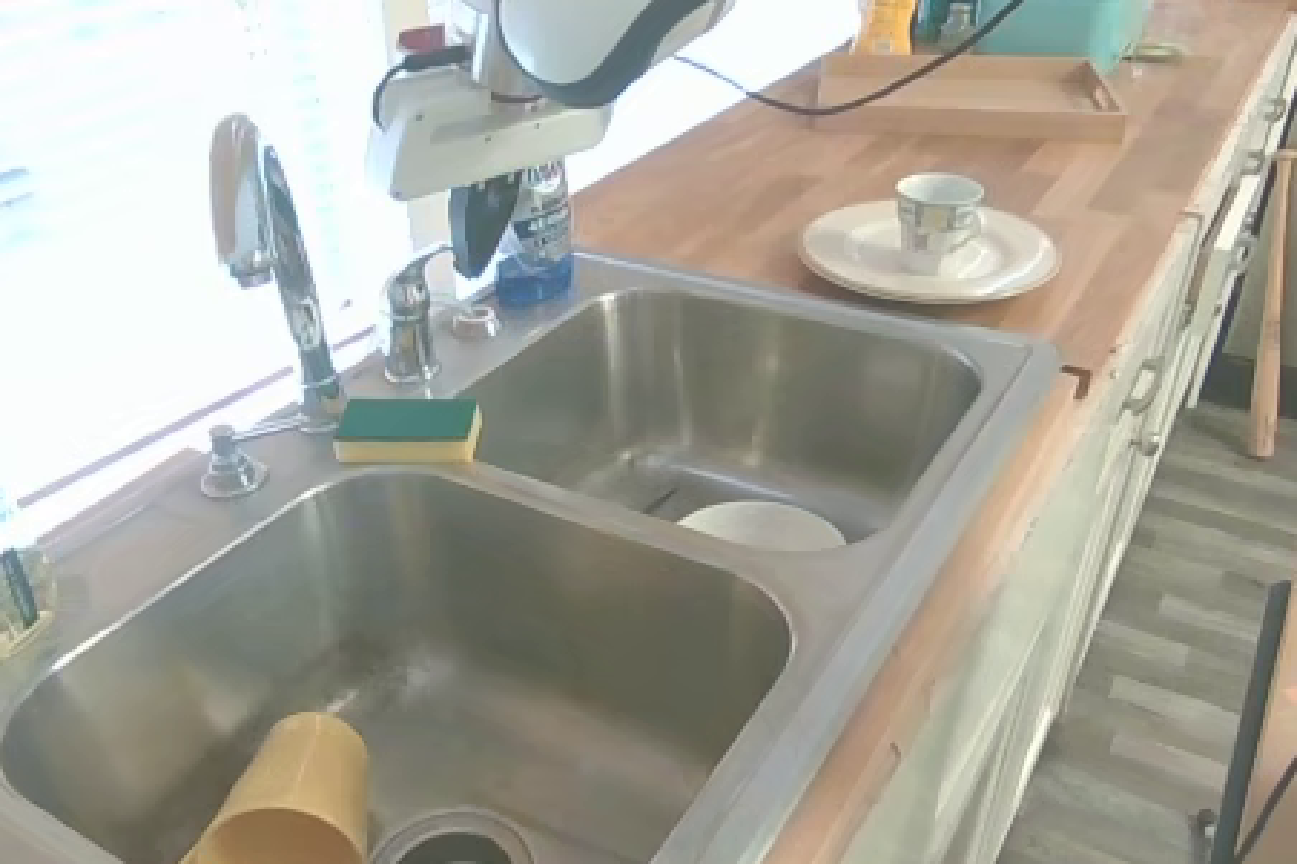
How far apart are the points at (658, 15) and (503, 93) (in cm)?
18.6
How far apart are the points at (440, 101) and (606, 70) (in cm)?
16.7
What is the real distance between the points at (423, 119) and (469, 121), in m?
0.042
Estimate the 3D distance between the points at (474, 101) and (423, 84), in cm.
3.7
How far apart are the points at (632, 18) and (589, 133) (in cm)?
26.7
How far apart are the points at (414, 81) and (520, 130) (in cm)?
9.6
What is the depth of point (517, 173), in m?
0.828
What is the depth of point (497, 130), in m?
0.774
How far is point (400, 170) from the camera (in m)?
0.737
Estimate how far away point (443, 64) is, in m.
0.720
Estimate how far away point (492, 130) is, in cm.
77.1
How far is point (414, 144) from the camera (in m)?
0.731
